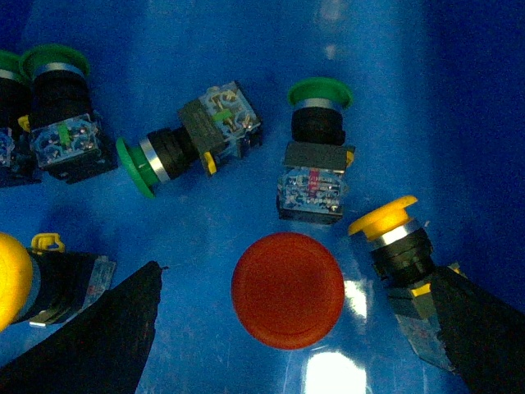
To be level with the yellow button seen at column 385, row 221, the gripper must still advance 5.6cm.
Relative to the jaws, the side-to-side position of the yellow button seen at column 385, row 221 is 5.2cm to the right.
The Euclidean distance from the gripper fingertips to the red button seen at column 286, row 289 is 1.2cm.
